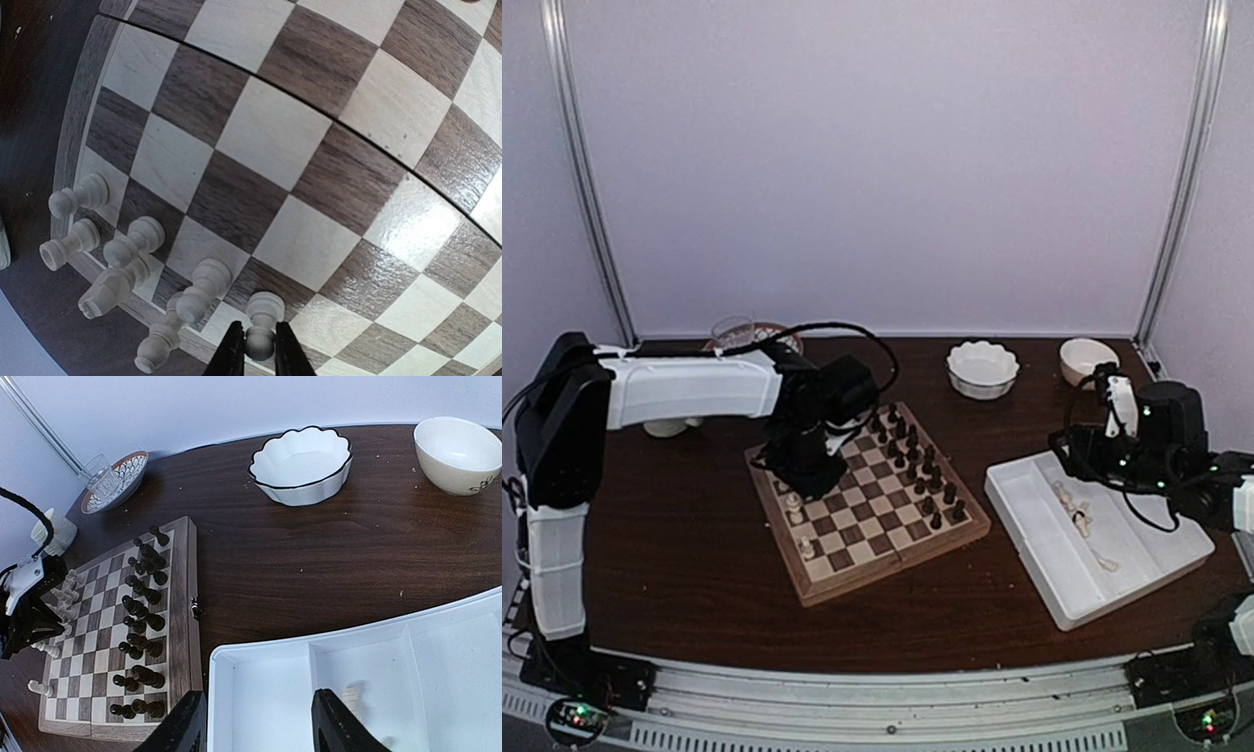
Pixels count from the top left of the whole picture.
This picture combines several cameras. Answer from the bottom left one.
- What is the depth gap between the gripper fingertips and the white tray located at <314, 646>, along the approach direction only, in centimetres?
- 9.9 centimetres
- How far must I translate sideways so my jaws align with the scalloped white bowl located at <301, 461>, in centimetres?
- 6.7 centimetres to the right
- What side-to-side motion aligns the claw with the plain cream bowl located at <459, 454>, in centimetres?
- 26.4 centimetres to the right
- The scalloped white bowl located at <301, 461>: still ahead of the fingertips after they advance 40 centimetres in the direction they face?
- no
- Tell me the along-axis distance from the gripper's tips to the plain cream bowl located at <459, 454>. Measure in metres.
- 0.229 metres
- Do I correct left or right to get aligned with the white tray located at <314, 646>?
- right
